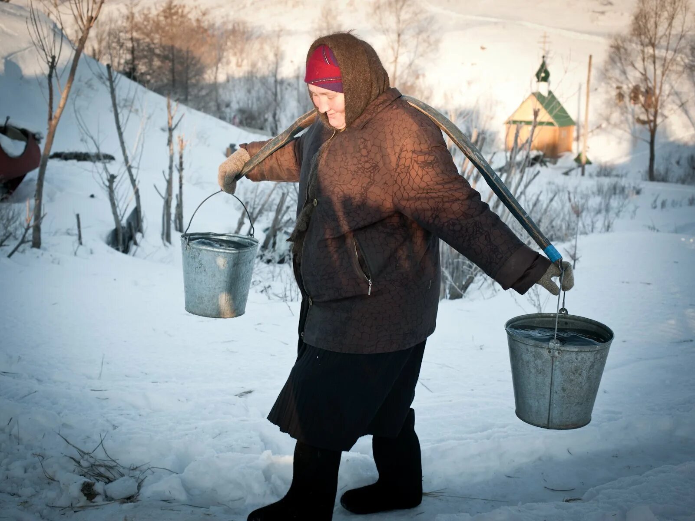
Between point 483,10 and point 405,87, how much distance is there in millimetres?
16229

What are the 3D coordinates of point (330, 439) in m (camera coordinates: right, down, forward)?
(-0.06, 0.59, 2.08)

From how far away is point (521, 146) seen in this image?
6.87 metres

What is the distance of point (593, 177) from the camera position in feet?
75.4

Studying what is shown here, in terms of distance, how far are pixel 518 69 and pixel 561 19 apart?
7033 millimetres

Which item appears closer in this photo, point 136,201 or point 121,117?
point 136,201

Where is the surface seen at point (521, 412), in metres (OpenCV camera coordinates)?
(0.70, 0.61, 2.53)

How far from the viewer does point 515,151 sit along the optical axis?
664 cm

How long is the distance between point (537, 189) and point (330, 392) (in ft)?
58.0

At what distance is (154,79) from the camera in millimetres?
28385

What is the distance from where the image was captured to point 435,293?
7.47 ft

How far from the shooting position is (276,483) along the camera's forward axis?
105 inches

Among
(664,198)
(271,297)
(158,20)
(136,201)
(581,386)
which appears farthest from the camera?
(158,20)

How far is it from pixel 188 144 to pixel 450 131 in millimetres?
16060

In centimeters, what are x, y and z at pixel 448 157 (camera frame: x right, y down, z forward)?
(33, -34, 207)

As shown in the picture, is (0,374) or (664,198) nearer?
(0,374)

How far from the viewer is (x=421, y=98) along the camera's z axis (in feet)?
98.0

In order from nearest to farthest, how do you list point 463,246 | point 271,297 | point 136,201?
point 463,246 → point 271,297 → point 136,201

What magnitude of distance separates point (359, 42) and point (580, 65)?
33945 mm

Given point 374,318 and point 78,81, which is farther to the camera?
point 78,81

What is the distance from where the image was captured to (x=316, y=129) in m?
2.40

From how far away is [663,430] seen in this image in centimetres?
318

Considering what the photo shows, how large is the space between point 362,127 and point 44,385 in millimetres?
2636
